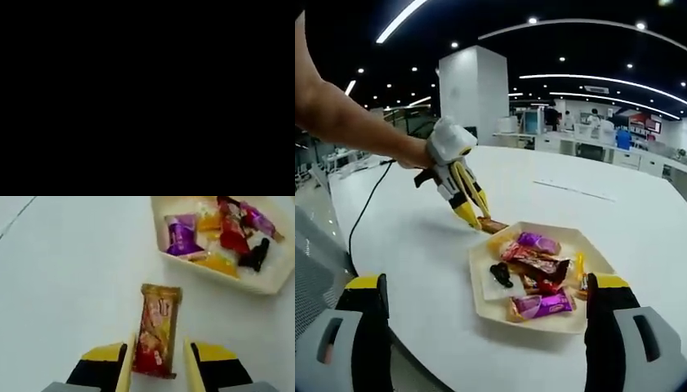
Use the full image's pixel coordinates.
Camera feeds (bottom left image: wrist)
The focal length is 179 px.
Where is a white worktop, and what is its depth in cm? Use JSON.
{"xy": [42, 279], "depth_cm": 18.2}
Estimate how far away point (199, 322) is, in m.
0.155
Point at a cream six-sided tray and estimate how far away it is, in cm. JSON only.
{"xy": [270, 284], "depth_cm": 15.8}
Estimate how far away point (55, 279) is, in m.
0.182
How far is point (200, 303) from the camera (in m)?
0.167
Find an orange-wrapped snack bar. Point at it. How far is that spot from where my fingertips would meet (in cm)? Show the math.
Where the fingertips would meet: pixel (152, 337), depth ≈ 12.4 cm
Orange-wrapped snack bar: pixel (157, 330), depth ≈ 13.9 cm
Forward = object depth − fingertip depth = 13.9 − 12.4 = 1.5 cm
Right of the fingertips ≈ 0.3 cm
Down from the fingertips ≈ 0.0 cm
Straight-line distance = √(forward² + right² + down²) = √(1.5² + 0.3² + 0.0²) = 1.5 cm
